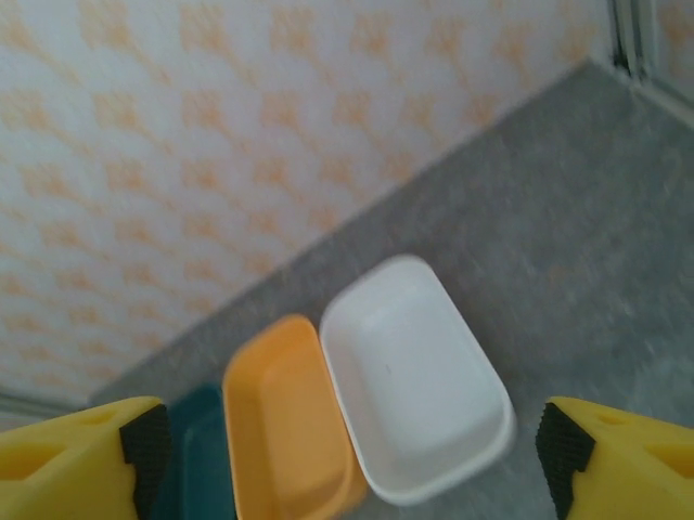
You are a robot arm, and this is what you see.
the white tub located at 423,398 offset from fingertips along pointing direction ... 0.29 meters.
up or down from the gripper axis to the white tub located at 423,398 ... Down.
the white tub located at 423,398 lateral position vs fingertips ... 0.08 meters to the right.
